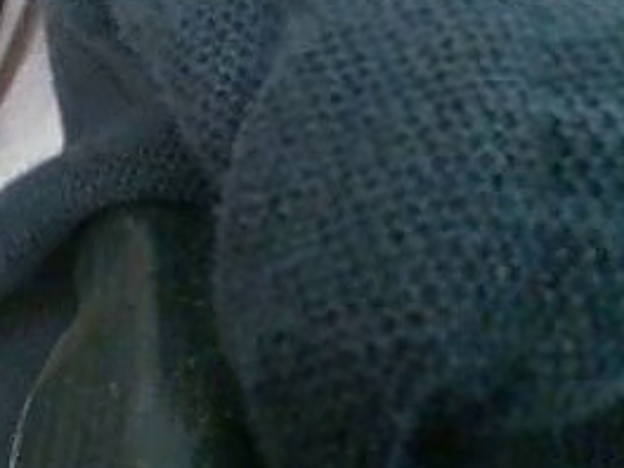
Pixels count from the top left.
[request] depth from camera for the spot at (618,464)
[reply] 8.6 cm
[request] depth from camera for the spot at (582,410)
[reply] 6.1 cm
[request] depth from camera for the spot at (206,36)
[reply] 6.9 cm
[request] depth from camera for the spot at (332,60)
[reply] 6.0 cm
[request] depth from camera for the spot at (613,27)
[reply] 6.3 cm
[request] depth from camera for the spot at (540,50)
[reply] 6.1 cm
